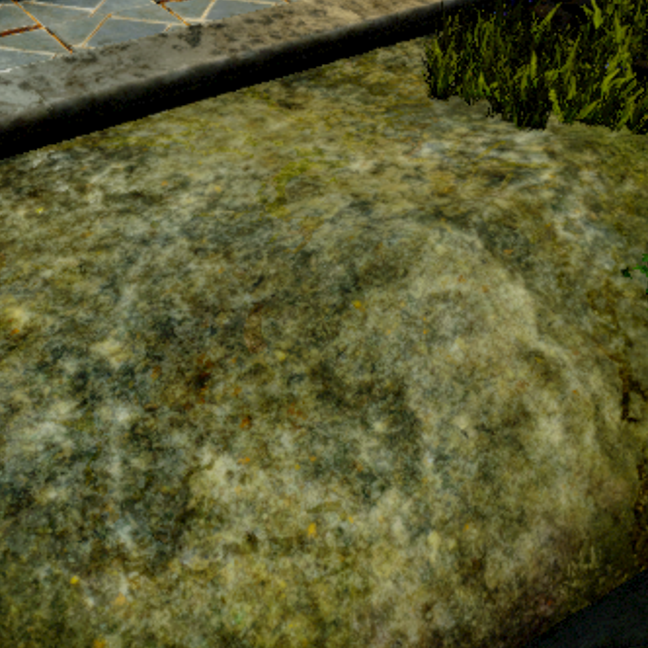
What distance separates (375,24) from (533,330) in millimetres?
4113

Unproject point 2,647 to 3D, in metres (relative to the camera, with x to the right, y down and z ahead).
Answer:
(-1.48, 1.50, 2.85)

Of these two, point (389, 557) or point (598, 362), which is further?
point (598, 362)

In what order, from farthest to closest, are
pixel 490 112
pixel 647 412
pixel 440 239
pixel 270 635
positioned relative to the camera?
pixel 490 112
pixel 440 239
pixel 647 412
pixel 270 635

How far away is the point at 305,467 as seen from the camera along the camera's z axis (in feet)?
10.5

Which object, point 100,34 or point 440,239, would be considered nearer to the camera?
point 440,239

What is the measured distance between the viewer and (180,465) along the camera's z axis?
322cm

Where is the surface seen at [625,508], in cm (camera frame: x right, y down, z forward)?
(162, 98, 308)

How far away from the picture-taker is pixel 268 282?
383 cm

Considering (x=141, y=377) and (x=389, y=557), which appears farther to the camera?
(x=141, y=377)

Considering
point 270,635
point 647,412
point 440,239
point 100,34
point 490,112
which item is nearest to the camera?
point 270,635

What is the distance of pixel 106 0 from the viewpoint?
22.4ft

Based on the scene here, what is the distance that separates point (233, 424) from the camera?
332 centimetres

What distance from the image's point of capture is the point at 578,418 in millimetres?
3211

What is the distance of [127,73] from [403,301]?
3243 mm

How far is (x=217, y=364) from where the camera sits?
3.52 metres

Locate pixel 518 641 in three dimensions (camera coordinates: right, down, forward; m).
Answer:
(1.05, 1.72, 3.06)

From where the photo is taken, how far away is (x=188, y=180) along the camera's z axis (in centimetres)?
465

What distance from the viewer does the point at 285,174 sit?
459cm

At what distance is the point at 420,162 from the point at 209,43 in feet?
7.98

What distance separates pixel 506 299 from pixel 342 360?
39.1 inches

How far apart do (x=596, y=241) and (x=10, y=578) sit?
372 cm

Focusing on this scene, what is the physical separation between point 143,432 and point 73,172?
7.76 feet
